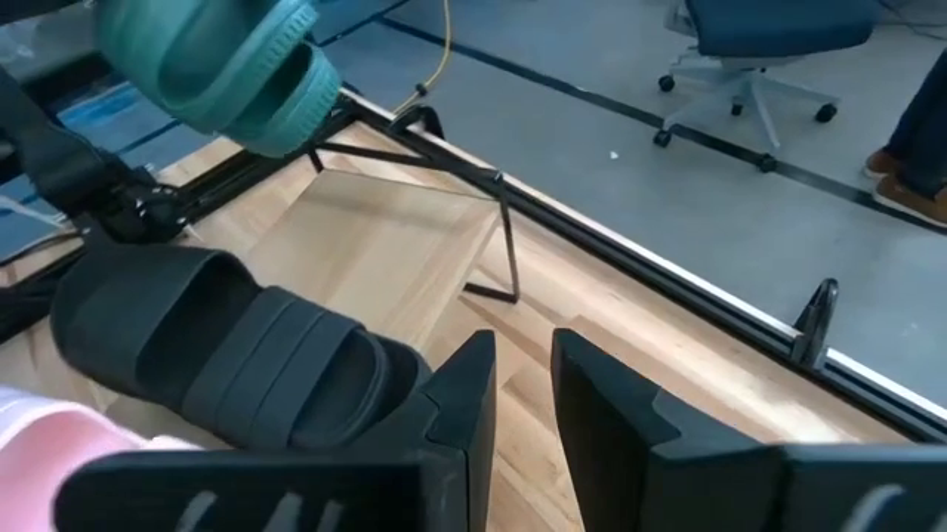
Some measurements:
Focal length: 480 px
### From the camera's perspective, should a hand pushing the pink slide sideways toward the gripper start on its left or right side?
left

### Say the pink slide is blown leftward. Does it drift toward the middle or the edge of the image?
the edge

